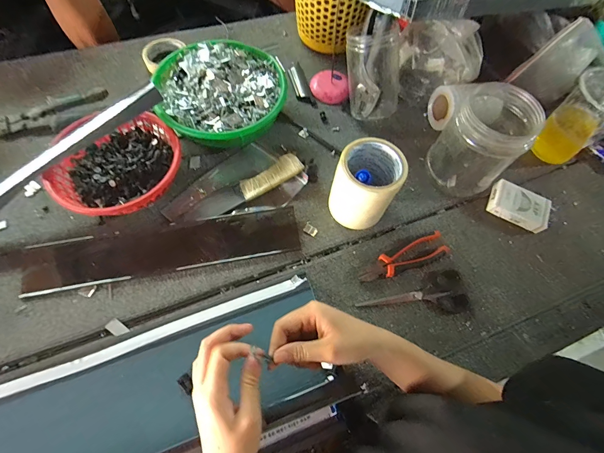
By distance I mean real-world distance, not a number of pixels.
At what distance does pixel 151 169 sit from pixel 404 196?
433 mm

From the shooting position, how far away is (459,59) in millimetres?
558

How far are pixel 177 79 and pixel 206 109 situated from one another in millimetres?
89

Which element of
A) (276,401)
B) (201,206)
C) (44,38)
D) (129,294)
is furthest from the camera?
(44,38)

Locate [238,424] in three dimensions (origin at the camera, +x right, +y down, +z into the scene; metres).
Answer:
(-0.059, 0.182, 0.278)

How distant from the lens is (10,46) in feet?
4.165

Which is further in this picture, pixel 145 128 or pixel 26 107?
pixel 26 107

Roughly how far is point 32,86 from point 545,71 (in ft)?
3.463

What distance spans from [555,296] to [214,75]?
2.217 feet

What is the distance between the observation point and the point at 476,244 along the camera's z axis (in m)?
0.509

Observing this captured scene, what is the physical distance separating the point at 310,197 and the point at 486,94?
1.103 feet

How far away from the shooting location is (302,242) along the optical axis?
1.606 ft

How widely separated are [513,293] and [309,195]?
36.3 cm

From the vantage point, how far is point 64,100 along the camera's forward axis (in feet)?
1.897

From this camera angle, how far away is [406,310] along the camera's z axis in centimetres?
45.8

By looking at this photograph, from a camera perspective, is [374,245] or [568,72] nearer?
[374,245]

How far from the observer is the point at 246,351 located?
11.83 inches

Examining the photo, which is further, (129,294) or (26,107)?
(26,107)

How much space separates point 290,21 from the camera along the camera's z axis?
74.9 cm

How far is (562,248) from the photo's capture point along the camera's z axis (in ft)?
1.693

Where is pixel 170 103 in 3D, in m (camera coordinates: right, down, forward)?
(-0.226, -0.213, 0.522)

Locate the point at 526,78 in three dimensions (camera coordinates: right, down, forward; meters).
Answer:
(0.493, -0.325, 0.665)

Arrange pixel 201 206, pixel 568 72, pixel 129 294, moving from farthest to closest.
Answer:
pixel 568 72, pixel 201 206, pixel 129 294
